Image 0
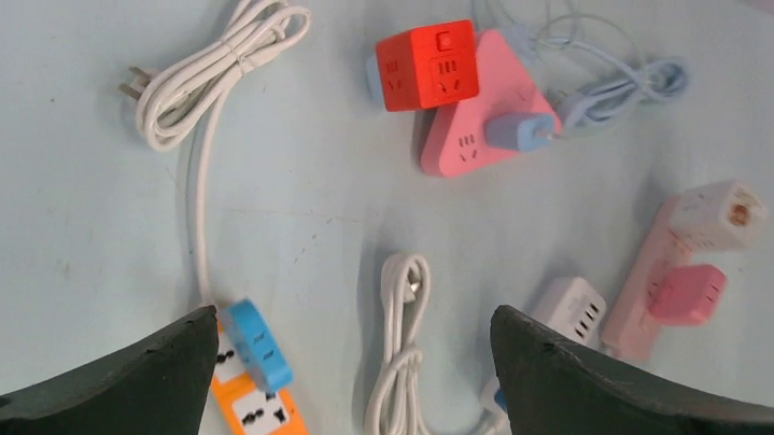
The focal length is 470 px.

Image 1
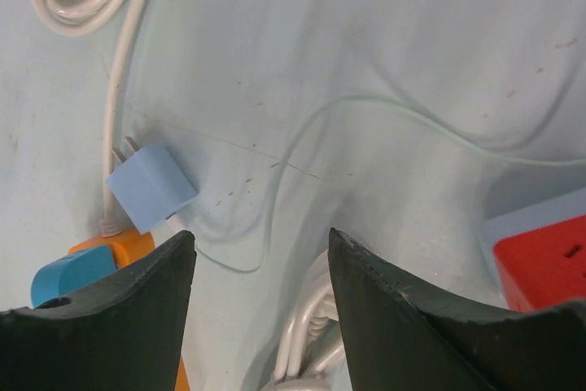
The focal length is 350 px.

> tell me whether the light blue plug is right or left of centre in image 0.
right
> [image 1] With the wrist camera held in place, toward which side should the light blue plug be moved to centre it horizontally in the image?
right
